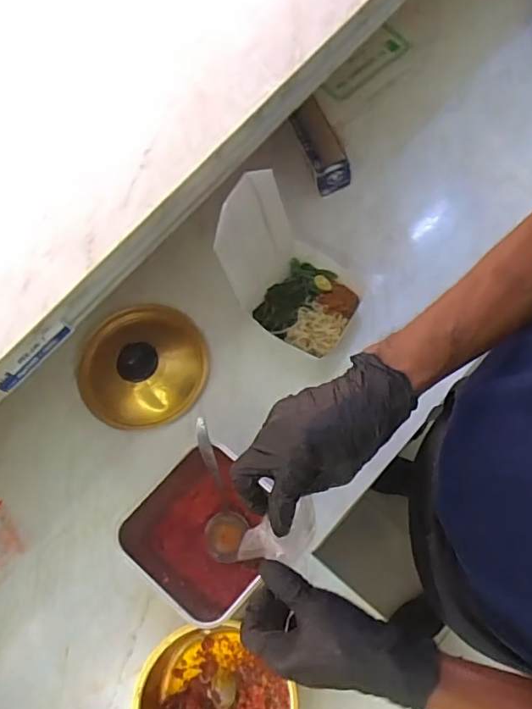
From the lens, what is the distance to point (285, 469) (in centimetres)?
35.8

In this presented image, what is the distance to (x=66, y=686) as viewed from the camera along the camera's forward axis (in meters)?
0.621

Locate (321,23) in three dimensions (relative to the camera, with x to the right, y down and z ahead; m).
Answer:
(0.068, -0.361, 0.649)

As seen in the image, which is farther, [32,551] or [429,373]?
[32,551]

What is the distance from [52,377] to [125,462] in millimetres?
160

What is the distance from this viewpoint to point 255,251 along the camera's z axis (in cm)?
68.2

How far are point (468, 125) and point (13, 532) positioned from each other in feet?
2.876

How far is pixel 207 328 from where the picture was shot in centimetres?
79.7

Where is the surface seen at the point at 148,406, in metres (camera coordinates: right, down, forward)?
(-0.153, 0.076, 0.728)

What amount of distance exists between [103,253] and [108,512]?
334 millimetres

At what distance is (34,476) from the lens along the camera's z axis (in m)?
0.728

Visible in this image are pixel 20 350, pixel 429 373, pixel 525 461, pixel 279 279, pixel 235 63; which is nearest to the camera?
pixel 525 461

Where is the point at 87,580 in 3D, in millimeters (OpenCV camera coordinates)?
(-225, 293, 668)

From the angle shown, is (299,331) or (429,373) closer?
(429,373)

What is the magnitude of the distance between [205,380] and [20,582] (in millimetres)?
348

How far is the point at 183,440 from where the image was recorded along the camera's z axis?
72.1cm

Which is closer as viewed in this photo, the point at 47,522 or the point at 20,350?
the point at 20,350

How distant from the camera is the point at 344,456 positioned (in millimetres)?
361

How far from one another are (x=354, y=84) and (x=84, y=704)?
928 mm

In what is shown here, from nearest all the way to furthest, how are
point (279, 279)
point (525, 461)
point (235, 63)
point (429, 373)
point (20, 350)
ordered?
point (525, 461) < point (429, 373) < point (20, 350) < point (235, 63) < point (279, 279)

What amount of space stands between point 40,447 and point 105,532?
5.92 inches

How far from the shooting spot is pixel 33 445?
0.747 meters

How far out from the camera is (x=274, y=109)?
656mm
